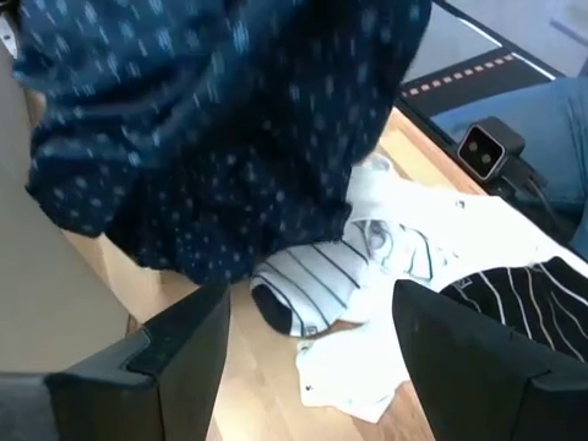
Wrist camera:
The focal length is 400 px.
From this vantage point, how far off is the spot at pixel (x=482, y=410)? approx. 0.069 m
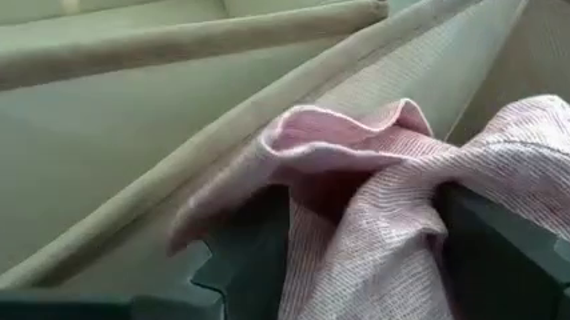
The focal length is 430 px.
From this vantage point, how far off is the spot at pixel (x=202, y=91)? approx. 0.135 m
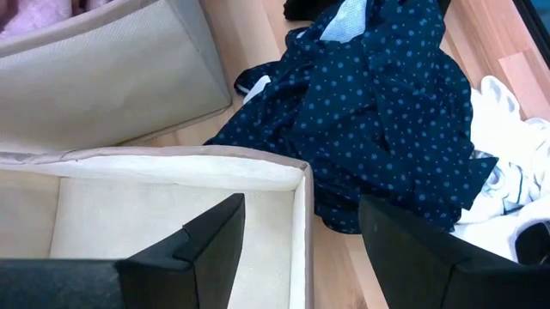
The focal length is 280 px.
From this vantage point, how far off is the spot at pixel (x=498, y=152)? approx. 0.292 m
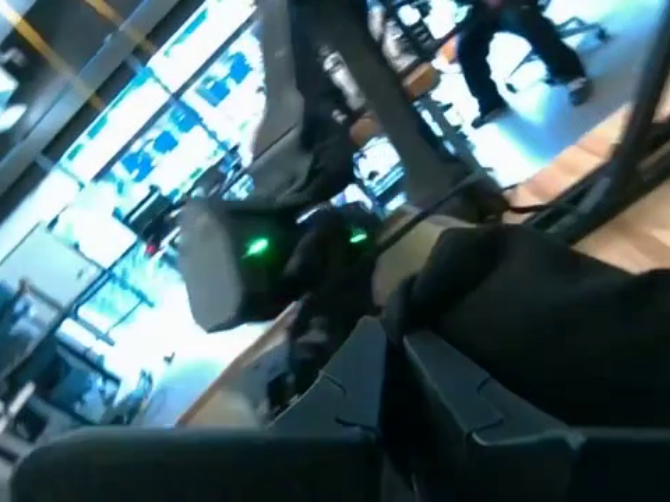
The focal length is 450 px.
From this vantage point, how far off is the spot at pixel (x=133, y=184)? approx. 4.148 m
